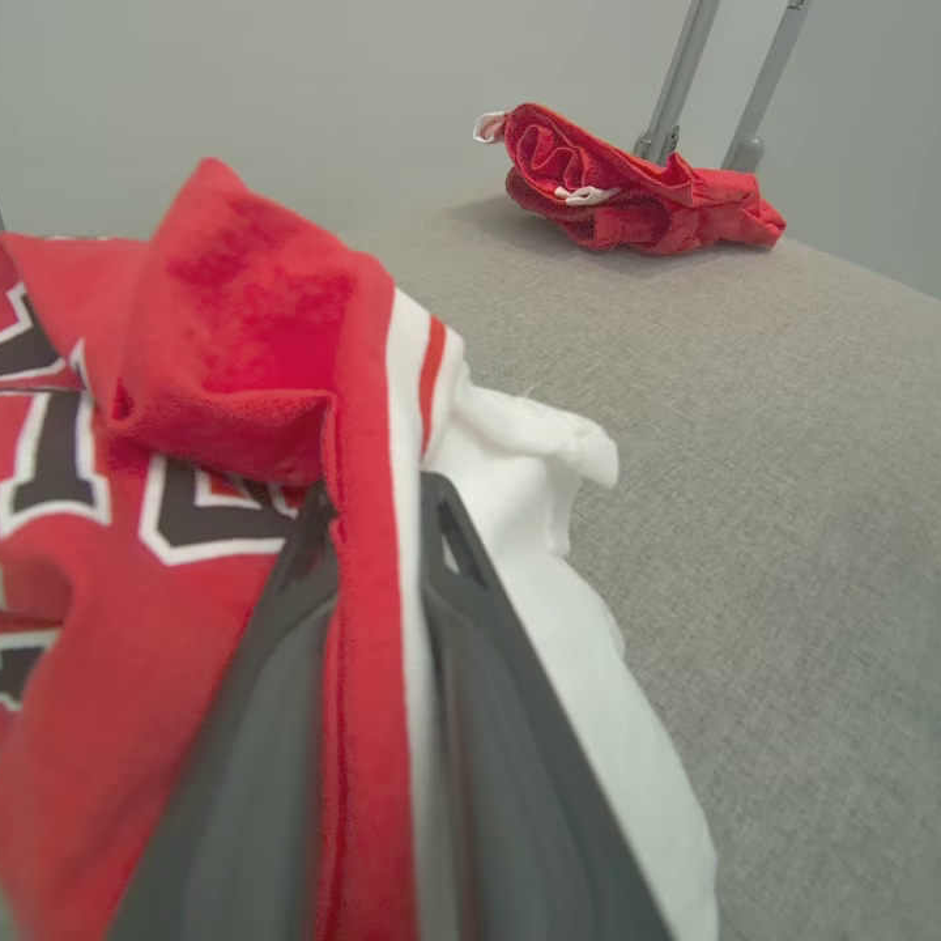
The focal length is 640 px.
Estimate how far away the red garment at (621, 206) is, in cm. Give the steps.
Actual size ~ 4.9 cm
Edge pixels: (608, 249), (637, 158)
Apparent size = sqrt((637 - 608)**2 + (249 - 158)**2) = 96 px
Distance from the camera = focal length * actual size / apparent size = 640 * 4.9 / 96 = 32.7 cm
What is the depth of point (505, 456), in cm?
11.3
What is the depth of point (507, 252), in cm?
35.0
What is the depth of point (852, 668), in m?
0.180
